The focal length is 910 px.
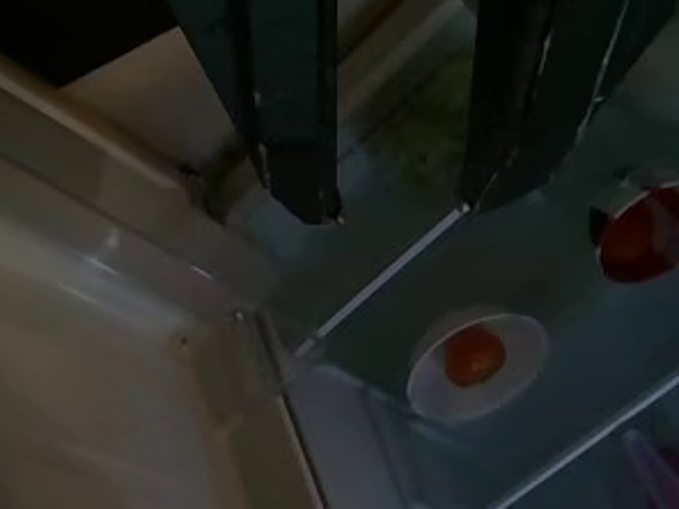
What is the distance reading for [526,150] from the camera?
9.5 cm

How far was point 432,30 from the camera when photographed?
0.865m

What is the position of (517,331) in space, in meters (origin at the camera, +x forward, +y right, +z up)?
(0.847, 0.164, -0.072)

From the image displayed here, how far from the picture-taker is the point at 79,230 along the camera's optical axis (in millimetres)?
621

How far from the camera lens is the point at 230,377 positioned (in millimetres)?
710

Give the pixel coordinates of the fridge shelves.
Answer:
(620, 416)

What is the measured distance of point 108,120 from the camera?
902 mm

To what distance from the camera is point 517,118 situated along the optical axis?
0.091 m

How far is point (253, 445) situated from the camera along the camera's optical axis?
2.204 ft

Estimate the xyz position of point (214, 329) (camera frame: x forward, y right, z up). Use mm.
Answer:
(729, -99, -60)

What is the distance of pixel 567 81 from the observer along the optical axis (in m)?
0.085
